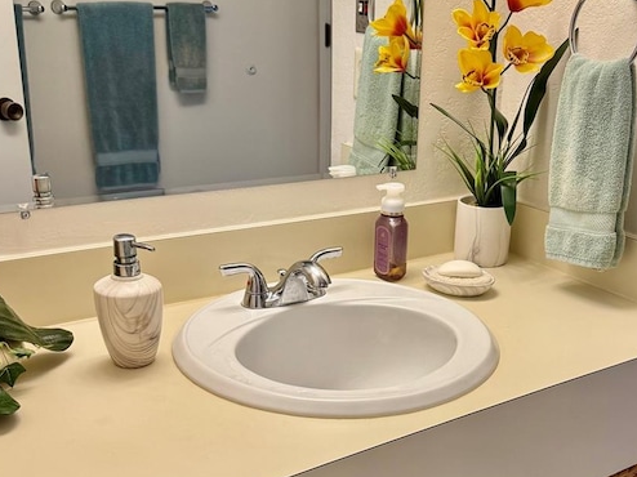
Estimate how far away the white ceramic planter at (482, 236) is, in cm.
141.7
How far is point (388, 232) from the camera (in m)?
1.309
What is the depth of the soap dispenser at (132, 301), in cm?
96.4
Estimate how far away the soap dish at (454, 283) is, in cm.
128.6
